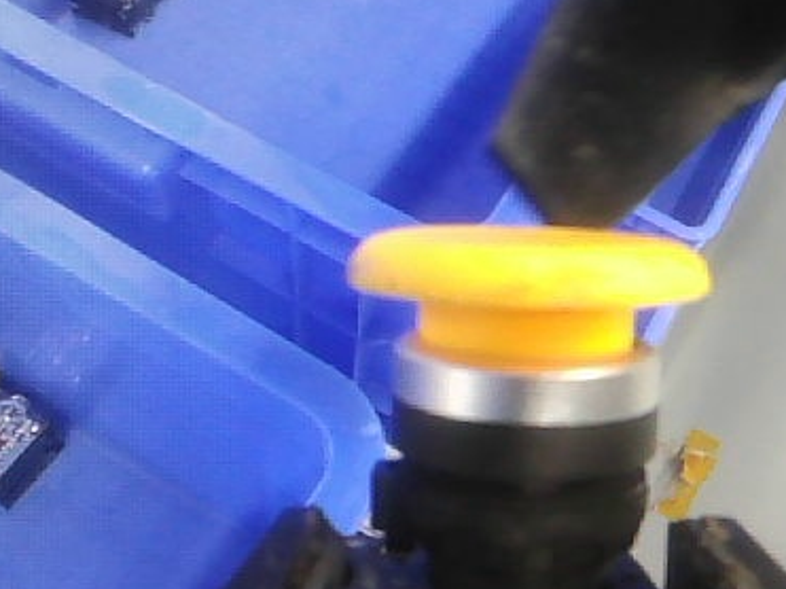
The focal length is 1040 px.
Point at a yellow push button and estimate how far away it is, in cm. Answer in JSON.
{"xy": [509, 295], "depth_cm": 9.0}
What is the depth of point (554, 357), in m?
0.10
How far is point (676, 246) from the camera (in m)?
0.11
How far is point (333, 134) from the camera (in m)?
0.52
